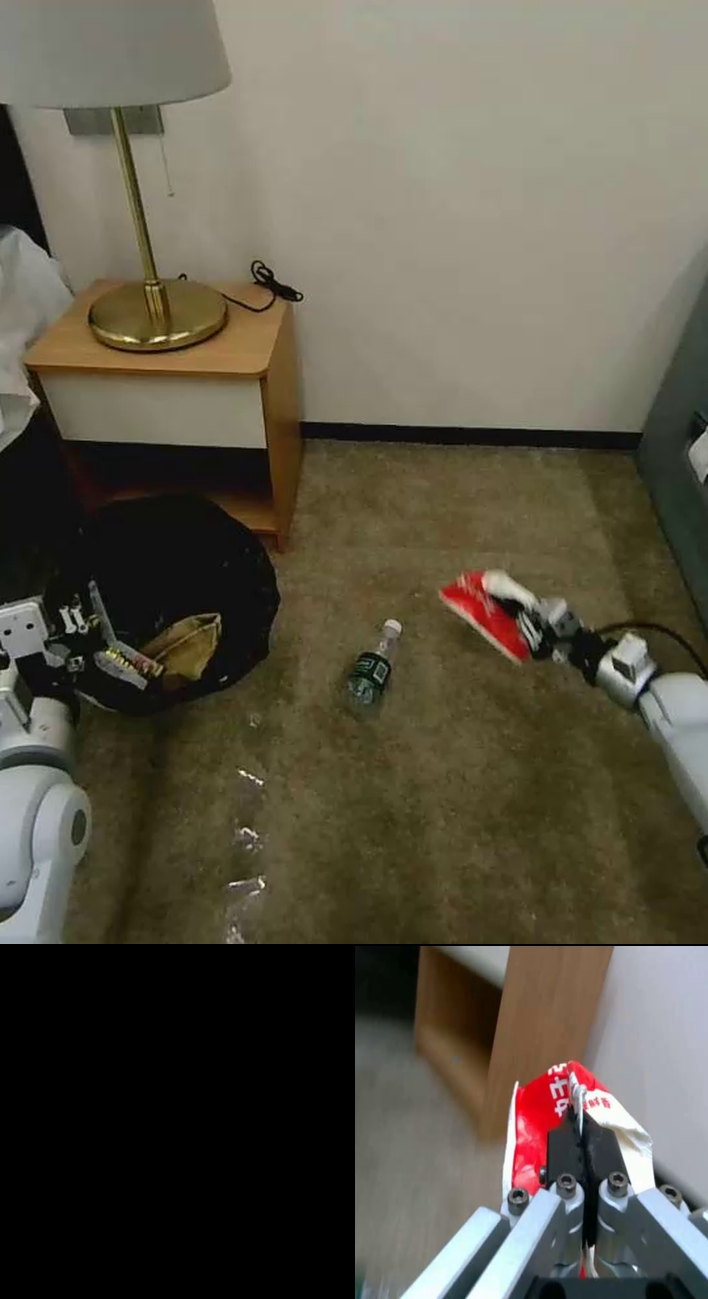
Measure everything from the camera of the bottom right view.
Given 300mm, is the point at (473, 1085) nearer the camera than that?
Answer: no
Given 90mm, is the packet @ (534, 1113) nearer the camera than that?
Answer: no
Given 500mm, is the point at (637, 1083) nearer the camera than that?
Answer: no
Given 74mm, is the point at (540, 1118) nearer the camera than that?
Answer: no
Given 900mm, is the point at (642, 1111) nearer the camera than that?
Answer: yes
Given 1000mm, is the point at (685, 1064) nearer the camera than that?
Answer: yes
